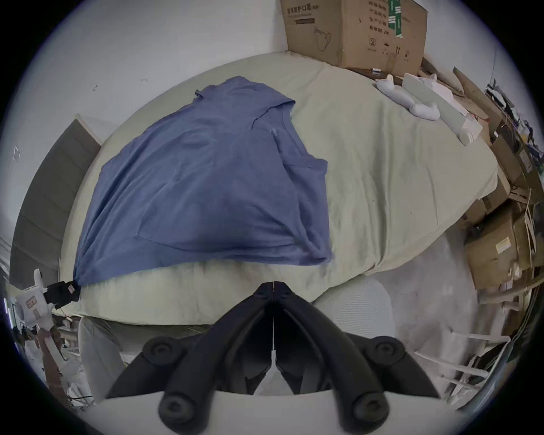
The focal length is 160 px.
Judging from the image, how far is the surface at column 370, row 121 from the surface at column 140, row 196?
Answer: 434 mm
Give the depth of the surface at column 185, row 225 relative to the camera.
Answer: 182 mm
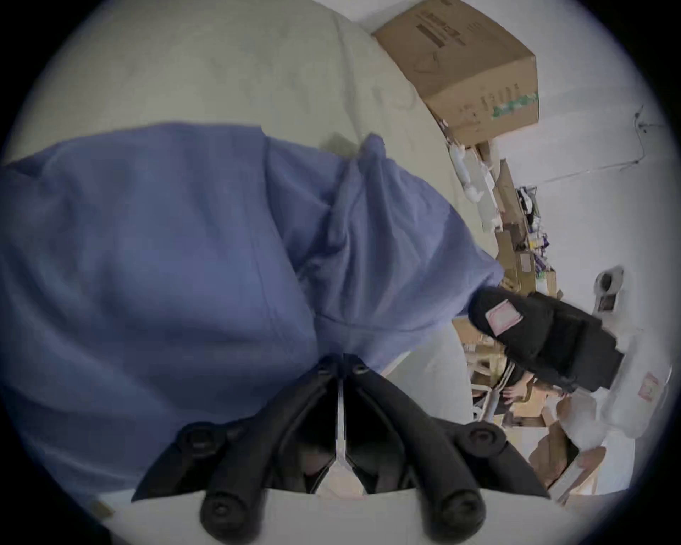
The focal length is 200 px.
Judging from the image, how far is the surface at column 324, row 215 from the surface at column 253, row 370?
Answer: 92 mm
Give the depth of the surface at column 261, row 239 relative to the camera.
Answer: 97 mm
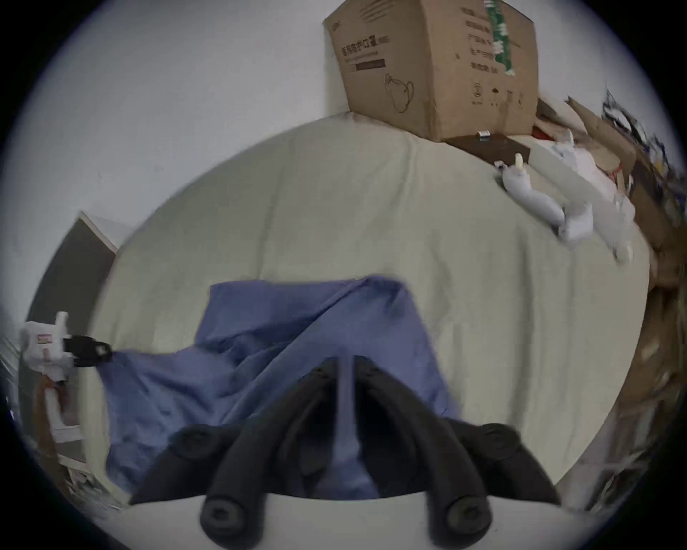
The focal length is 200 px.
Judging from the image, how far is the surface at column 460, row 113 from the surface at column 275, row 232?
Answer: 508 mm
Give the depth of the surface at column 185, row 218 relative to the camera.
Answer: 443 mm
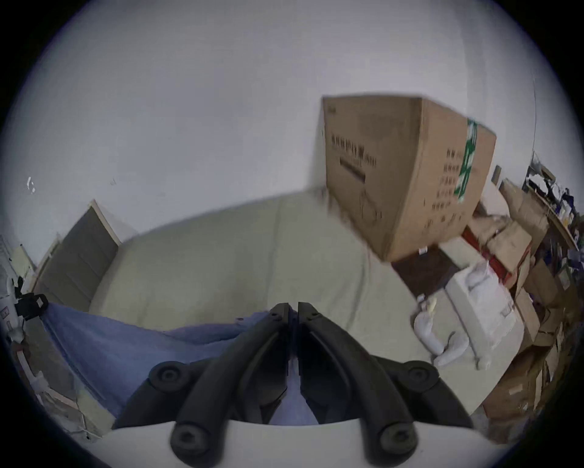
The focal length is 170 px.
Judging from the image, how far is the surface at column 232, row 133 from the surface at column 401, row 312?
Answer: 961 mm
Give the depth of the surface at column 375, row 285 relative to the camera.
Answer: 475 mm
